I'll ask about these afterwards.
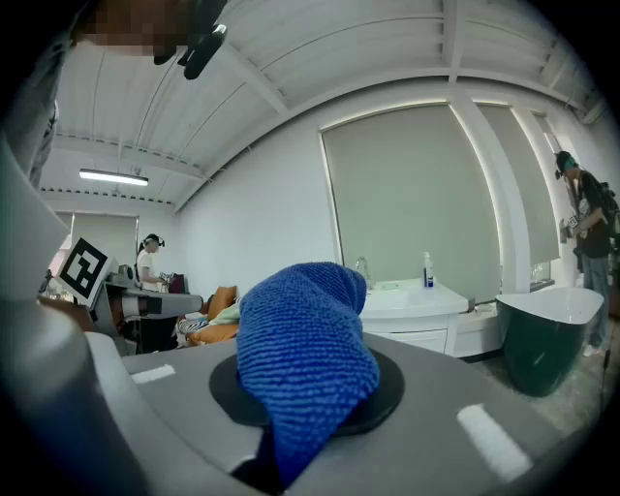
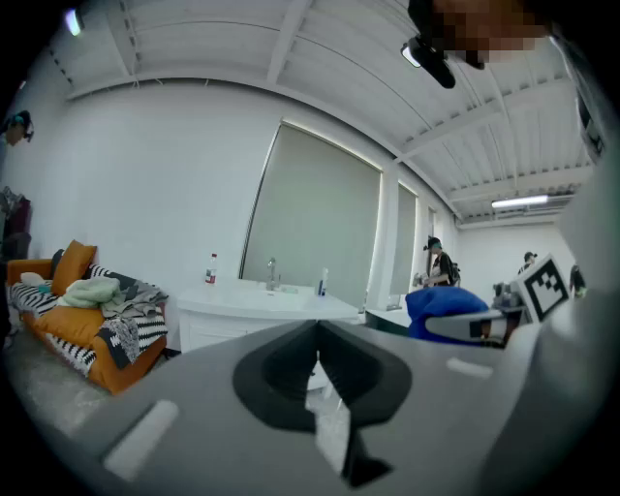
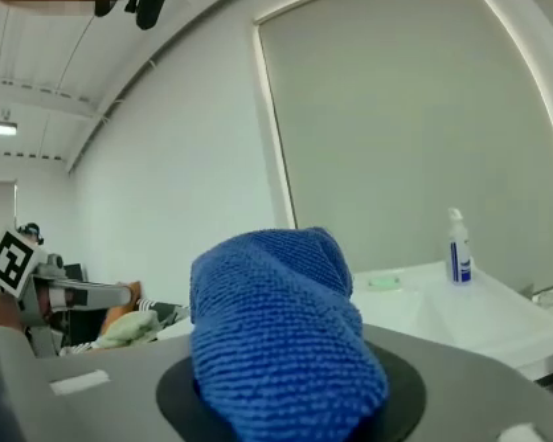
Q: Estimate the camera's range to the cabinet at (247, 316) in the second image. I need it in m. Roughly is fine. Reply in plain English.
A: The camera is separated from the cabinet at (247, 316) in the second image by 0.6 metres.
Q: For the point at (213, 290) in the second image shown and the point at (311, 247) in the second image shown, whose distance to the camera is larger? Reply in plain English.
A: Between the point at (213, 290) in the second image shown and the point at (311, 247) in the second image shown, the more distant from the lens is the point at (311, 247) in the second image shown.
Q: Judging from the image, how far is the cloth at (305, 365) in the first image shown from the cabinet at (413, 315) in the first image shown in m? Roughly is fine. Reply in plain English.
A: Going straight from the cloth at (305, 365) in the first image shown to the cabinet at (413, 315) in the first image shown covers 0.7 metres.
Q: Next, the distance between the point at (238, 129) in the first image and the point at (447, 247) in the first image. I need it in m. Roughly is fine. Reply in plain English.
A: A string stretched from the point at (238, 129) in the first image to the point at (447, 247) in the first image would measure 2.7 metres.
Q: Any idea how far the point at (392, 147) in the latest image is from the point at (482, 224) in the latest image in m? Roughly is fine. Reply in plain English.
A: The vector from the point at (392, 147) in the latest image to the point at (482, 224) in the latest image has a length of 0.6 metres.
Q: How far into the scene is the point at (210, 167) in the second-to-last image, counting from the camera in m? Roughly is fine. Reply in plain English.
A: As far as I can tell, the point at (210, 167) in the second-to-last image is 1.0 metres from the camera.
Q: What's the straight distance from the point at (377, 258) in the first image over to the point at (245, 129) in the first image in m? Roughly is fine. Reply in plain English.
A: distance from the point at (377, 258) in the first image to the point at (245, 129) in the first image is roughly 2.3 metres
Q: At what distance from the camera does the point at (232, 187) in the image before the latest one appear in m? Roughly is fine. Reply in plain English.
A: The point at (232, 187) in the image before the latest one lies at roughly 1.1 metres from the camera.
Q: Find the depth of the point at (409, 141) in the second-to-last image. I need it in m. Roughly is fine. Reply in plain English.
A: From the lens, the point at (409, 141) in the second-to-last image is about 1.5 metres away.
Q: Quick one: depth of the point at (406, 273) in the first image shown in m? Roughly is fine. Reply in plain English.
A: The distance from the camera to the point at (406, 273) in the first image shown comes out to 1.1 metres.
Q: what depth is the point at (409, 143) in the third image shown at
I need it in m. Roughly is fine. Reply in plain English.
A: Along the camera's viewing axis, the point at (409, 143) in the third image shown is 0.7 metres out.
